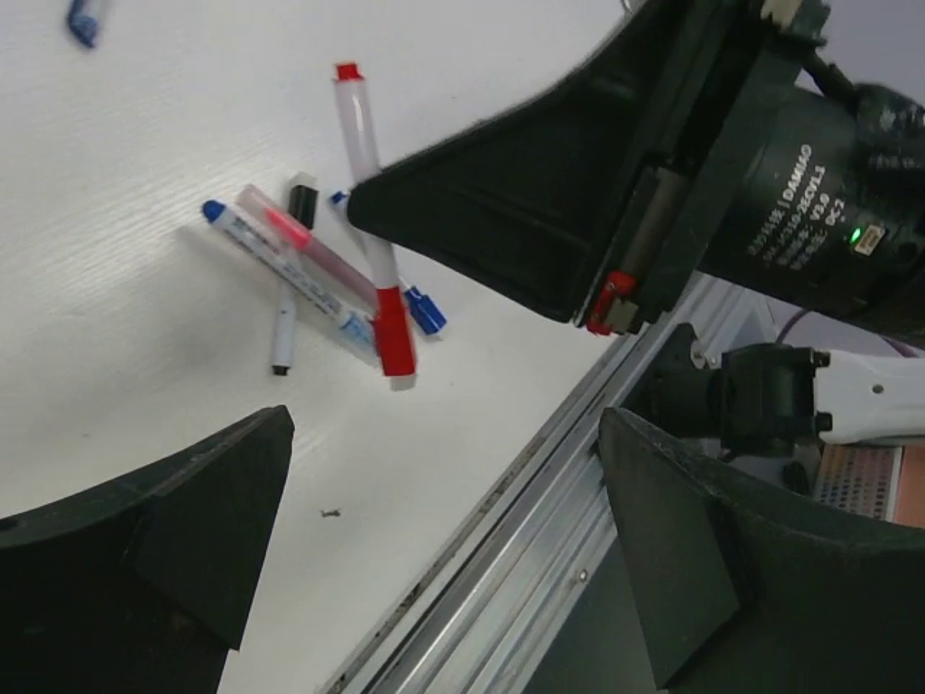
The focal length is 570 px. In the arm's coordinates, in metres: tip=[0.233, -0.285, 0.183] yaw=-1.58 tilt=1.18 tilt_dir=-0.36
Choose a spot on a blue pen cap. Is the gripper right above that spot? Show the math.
Blue pen cap: at (422, 307)
Going straight down, the gripper lands at: (230, 432)
Offset right in the image ≈ 0.109 m
Offset up in the image ≈ 0.079 m
Image right, in the arm's axes = (cos(yaw), sin(yaw)) = (cos(-1.58), sin(-1.58)) = (-0.009, -1.000)
Image up, in the arm's axes = (-sin(yaw), cos(yaw)) = (1.000, -0.009)
Move = offset right × image right + offset up × image up = 0.109 × (-0.009, -1.000) + 0.079 × (1.000, -0.009) = (0.078, -0.110) m
New position = tip + move = (0.233, -0.285) + (0.078, -0.110) = (0.311, -0.395) m
Distance to move = √(0.078² + (-0.110)²) = 0.135 m
Lined up (within 0.02 m)? 0.135 ≥ 0.02, so no
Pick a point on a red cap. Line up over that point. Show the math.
Red cap: at (390, 324)
Going straight down, the gripper lands at: (230, 432)
Offset right in the image ≈ 0.014 m
Offset up in the image ≈ 0.035 m
Image right, in the arm's axes = (cos(yaw), sin(yaw)) = (cos(-1.58), sin(-1.58)) = (-0.009, -1.000)
Image up, in the arm's axes = (-sin(yaw), cos(yaw)) = (1.000, -0.009)
Move = offset right × image right + offset up × image up = 0.014 × (-0.009, -1.000) + 0.035 × (1.000, -0.009) = (0.035, -0.014) m
New position = tip + move = (0.233, -0.285) + (0.035, -0.014) = (0.268, -0.299) m
Distance to move = √(0.035² + (-0.014)²) = 0.038 m
Lined up before moving (within 0.02 m)? 0.038 ≥ 0.02, so no
